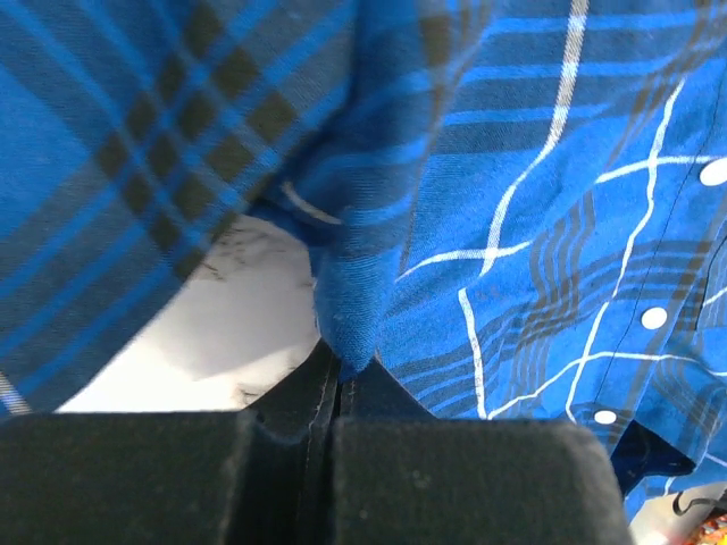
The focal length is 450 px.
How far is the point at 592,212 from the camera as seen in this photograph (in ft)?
0.583

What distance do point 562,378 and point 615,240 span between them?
0.093 metres

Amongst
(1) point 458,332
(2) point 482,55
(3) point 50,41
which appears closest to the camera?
(3) point 50,41

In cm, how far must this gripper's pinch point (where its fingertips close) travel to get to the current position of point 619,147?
11.7

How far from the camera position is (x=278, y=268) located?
134mm

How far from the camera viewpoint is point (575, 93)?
120 millimetres

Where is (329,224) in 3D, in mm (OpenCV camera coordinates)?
(-8, -12, 99)

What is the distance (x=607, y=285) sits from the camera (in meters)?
0.217

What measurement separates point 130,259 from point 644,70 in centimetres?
15.1

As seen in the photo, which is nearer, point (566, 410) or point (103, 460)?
point (103, 460)

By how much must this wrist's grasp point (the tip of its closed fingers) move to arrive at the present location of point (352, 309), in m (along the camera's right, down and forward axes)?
(0.003, -0.012, -0.046)

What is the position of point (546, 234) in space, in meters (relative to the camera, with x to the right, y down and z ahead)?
(0.067, -0.016, 0.164)

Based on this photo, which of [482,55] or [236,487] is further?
[482,55]

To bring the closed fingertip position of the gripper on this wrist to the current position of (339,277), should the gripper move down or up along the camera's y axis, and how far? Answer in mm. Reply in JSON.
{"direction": "up", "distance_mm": 19}

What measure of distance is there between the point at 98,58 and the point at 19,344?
0.060 meters

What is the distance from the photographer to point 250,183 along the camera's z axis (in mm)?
88

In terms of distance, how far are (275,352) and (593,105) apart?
4.91 inches

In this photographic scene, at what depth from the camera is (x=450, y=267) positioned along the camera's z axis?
0.144 m

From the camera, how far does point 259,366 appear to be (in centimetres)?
14.8

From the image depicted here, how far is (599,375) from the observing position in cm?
27.4

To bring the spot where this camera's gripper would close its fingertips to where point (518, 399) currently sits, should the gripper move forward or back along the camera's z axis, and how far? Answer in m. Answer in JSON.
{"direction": "forward", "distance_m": 0.081}

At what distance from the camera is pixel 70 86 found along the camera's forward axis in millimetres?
84

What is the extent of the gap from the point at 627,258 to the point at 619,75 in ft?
0.364

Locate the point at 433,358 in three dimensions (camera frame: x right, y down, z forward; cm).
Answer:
(2.5, 3.0, 16.5)

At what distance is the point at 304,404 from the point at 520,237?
101 mm

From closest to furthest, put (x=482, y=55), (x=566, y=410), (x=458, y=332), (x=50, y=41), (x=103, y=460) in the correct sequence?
(x=103, y=460) → (x=50, y=41) → (x=482, y=55) → (x=458, y=332) → (x=566, y=410)

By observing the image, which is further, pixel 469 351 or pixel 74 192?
pixel 469 351
